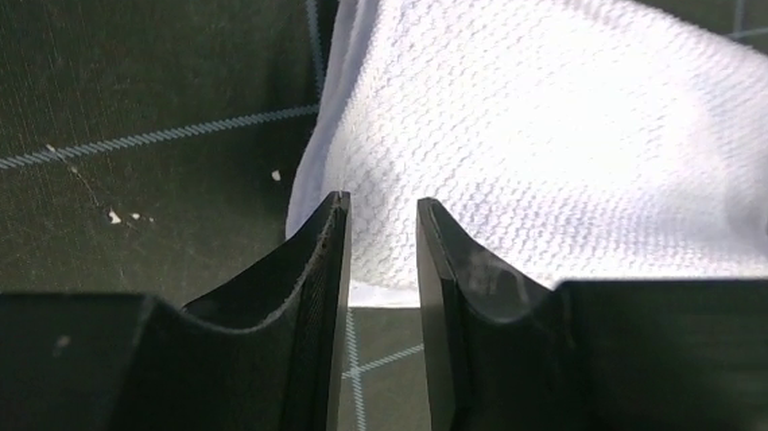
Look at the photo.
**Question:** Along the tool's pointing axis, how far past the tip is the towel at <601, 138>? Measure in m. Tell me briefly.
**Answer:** Something like 0.054 m.

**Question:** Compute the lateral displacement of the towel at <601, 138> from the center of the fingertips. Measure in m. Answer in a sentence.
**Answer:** It's 0.086 m right.

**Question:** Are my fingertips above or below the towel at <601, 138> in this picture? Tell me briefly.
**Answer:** The fingertips appear below the towel at <601, 138> in the picture.

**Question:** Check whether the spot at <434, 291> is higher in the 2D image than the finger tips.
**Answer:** No.

